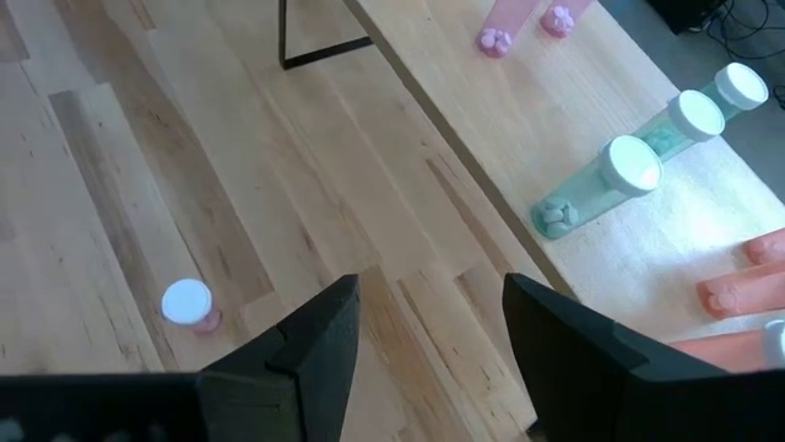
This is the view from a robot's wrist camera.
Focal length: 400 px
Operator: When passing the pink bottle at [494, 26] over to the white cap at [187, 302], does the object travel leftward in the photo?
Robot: yes
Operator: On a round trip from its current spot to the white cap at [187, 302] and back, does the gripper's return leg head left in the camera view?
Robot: no
